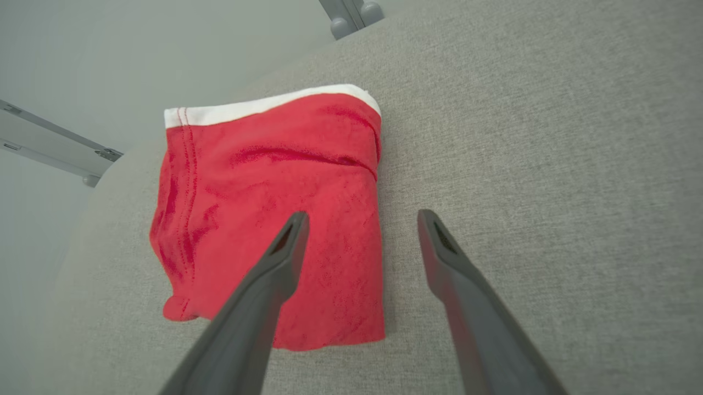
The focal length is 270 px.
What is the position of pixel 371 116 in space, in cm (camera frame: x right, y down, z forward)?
(1.3, -5.0, 17.0)

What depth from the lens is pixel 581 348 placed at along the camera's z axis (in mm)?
113

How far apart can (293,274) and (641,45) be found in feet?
0.741

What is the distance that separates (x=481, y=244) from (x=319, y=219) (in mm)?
88

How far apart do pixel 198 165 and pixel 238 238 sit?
6.8 cm

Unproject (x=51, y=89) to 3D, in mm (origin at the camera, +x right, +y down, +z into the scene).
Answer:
(-821, -296, 699)

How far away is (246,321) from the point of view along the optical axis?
0.065 meters

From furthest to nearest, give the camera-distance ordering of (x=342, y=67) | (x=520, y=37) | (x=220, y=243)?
1. (x=342, y=67)
2. (x=520, y=37)
3. (x=220, y=243)

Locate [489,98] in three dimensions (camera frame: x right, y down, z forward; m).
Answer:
(0.090, -0.064, 0.175)

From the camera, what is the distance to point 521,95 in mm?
166

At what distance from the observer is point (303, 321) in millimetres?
131

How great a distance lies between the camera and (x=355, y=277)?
0.449ft

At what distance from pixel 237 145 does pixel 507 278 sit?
0.554 feet

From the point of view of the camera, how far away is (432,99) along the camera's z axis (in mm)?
194

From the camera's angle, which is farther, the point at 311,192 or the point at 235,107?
the point at 235,107

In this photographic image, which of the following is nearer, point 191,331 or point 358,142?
point 358,142

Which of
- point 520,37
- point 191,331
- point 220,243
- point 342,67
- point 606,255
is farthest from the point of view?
point 342,67

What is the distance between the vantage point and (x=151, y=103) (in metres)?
0.765

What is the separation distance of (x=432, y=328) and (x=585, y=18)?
21.8 cm

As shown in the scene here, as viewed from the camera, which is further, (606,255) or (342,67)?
(342,67)

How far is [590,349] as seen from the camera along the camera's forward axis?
111mm

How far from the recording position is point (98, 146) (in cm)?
94.9

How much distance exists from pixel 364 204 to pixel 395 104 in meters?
0.098
